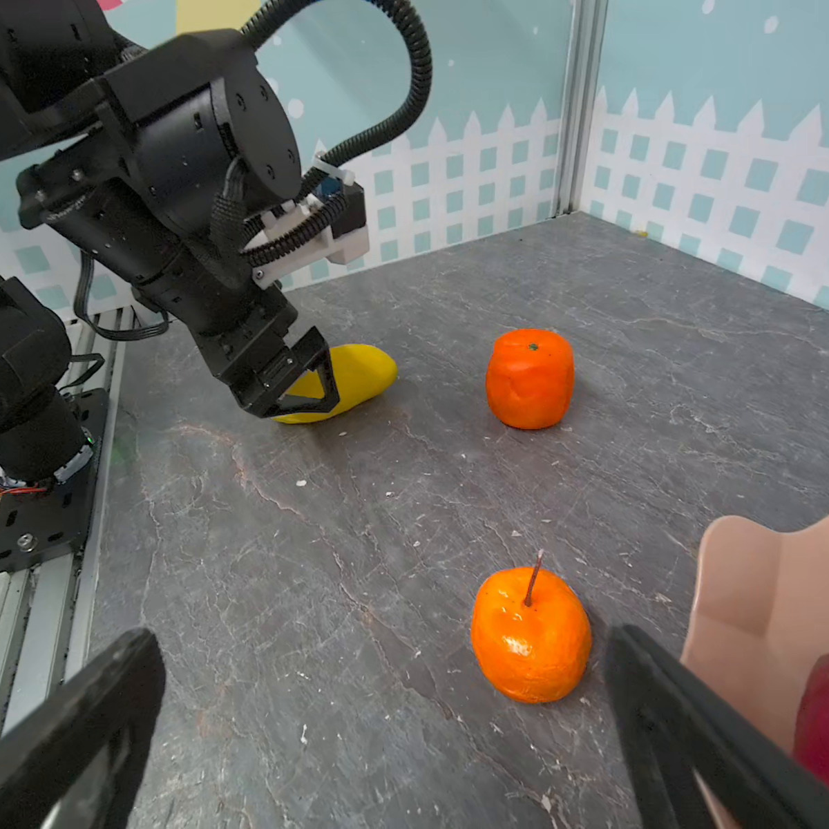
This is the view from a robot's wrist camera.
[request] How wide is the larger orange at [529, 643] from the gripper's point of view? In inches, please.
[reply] roughly 2.3 inches
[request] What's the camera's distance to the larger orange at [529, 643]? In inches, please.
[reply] Looks like 8.9 inches.
